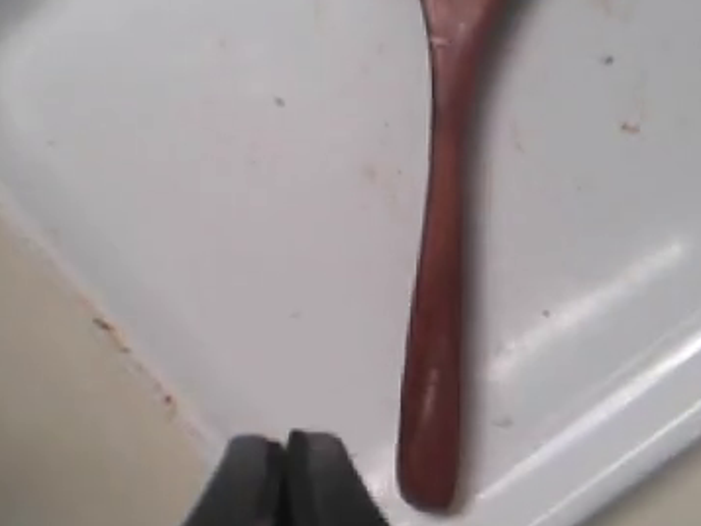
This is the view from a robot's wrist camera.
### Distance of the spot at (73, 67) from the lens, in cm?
23.8 centimeters.

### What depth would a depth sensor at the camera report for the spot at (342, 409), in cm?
24.2 centimeters.

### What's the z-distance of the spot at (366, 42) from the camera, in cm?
22.7 centimeters.

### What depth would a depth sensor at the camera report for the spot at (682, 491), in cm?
23.4 centimeters.

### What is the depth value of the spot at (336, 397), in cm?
24.2 centimeters.

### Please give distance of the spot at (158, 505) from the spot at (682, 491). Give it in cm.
13.0 centimeters.

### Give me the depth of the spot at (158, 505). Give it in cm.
25.4 centimeters.

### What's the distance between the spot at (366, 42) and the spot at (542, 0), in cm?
4.1 centimeters.

